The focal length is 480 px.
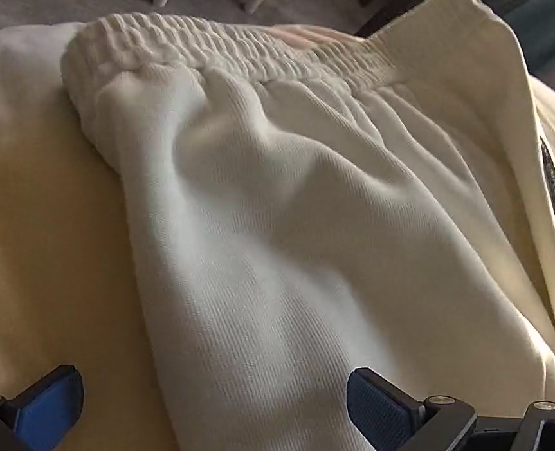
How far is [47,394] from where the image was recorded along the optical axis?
10.0 cm

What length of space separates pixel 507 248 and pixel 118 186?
254mm

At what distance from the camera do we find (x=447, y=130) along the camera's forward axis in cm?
33.6

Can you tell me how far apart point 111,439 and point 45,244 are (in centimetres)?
6.6

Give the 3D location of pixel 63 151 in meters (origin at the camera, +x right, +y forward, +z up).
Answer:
(-0.076, 0.158, 0.027)

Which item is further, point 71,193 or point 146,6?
point 146,6

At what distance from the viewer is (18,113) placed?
156 millimetres

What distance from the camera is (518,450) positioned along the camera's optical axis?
7.4cm

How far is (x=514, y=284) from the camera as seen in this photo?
0.295 m

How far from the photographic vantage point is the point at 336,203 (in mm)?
190

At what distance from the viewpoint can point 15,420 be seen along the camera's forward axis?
86 mm

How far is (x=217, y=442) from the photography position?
0.423ft

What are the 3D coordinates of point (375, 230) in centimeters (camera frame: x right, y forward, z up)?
(4.0, 19.4, -0.2)

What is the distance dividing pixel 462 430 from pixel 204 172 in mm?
121

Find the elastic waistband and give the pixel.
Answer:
[212, 50]

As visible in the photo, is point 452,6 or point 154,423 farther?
point 452,6

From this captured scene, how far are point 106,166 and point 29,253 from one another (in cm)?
4.3

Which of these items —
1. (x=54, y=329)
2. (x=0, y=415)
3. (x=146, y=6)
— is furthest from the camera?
(x=146, y=6)
